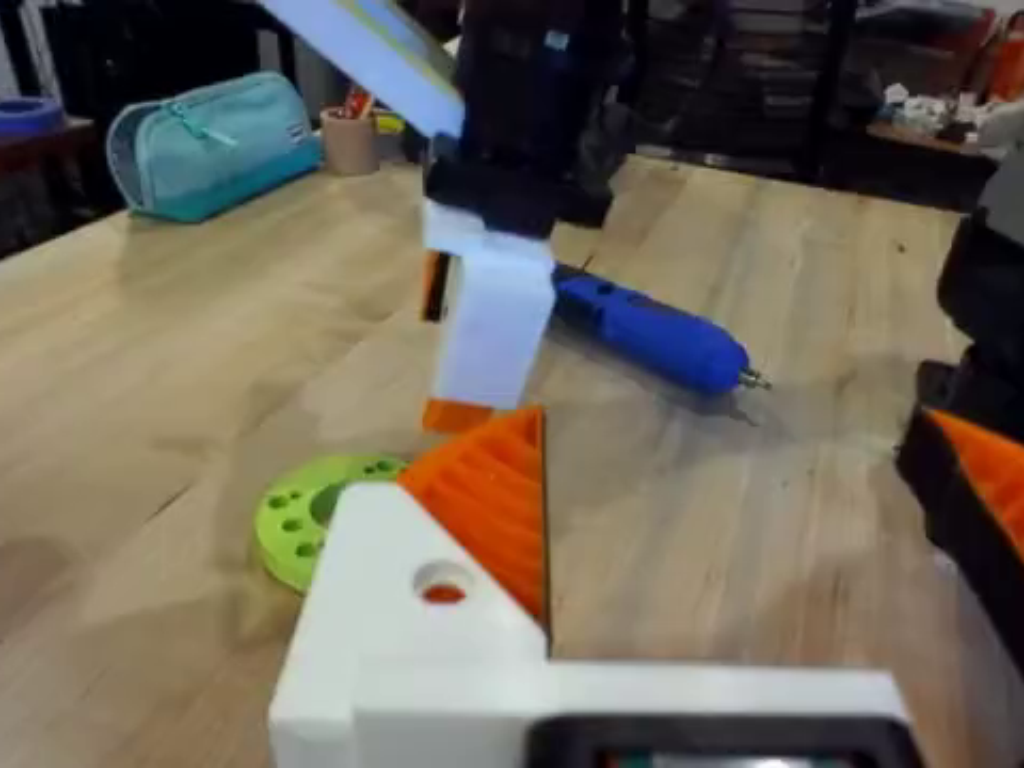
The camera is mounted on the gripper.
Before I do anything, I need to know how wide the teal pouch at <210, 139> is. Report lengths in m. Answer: Around 0.111 meters across.
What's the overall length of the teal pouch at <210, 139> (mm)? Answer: Around 206 millimeters long.
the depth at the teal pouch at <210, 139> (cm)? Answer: It's roughly 71.6 centimeters from the lens.
